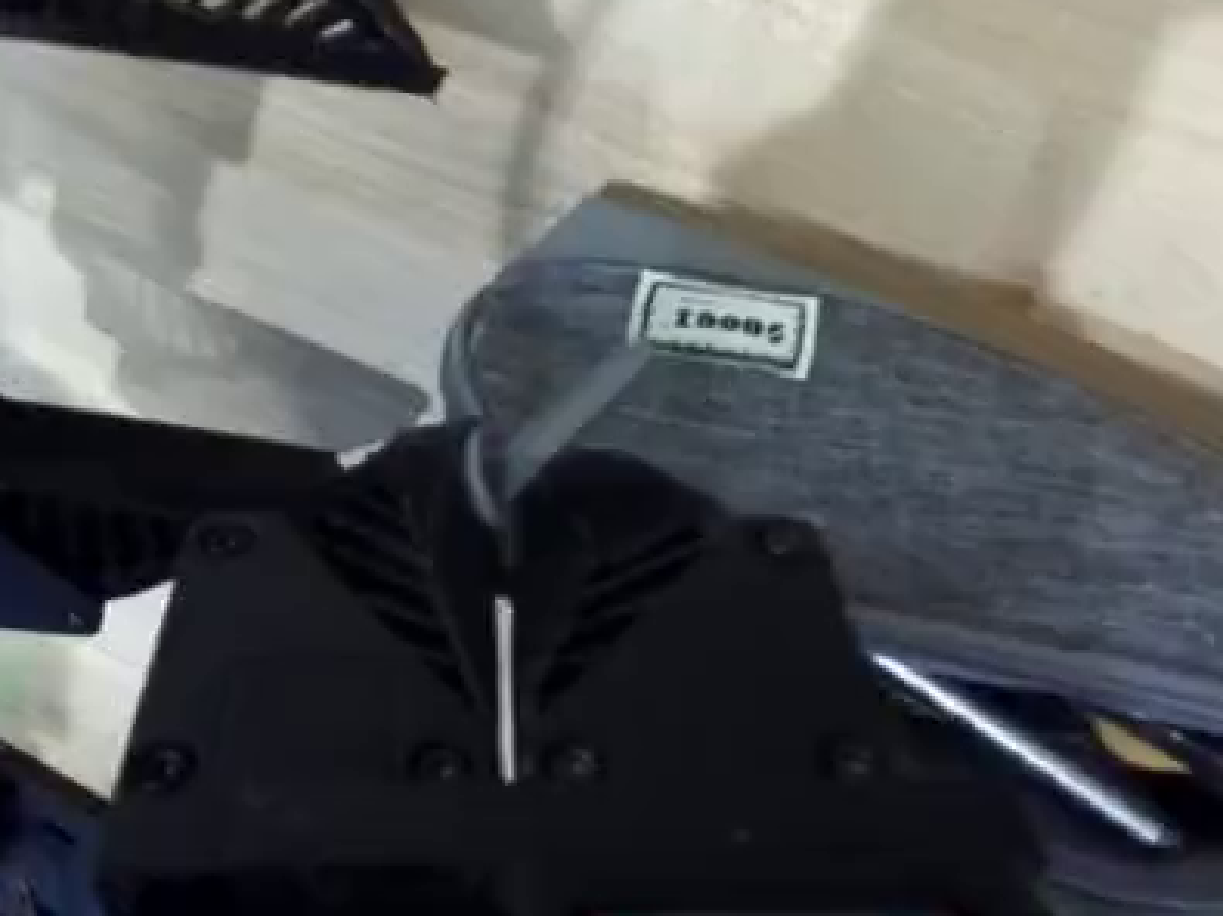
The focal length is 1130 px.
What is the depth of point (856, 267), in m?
0.268
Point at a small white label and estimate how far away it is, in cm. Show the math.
Location: (701, 317)
Endpoints: (632, 308), (815, 339)
Span in pixels = √((815 - 632)² + (339 - 308)²) = 186 px
Real span ≈ 3.7 cm
Depth = focal length · real span / span in pixels = 1130 · 3.7 / 186 = 22.5 cm
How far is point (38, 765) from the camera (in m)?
0.406
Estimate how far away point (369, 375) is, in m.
0.316
